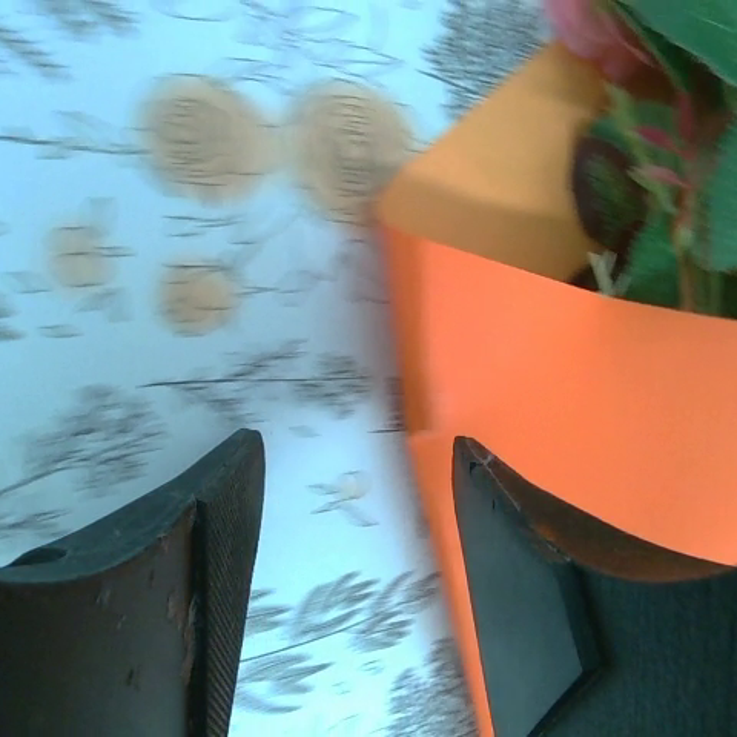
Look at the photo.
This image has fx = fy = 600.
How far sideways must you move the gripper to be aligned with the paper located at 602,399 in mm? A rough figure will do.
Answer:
70 millimetres to the right
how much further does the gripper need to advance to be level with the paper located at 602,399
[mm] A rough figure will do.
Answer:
around 22 millimetres
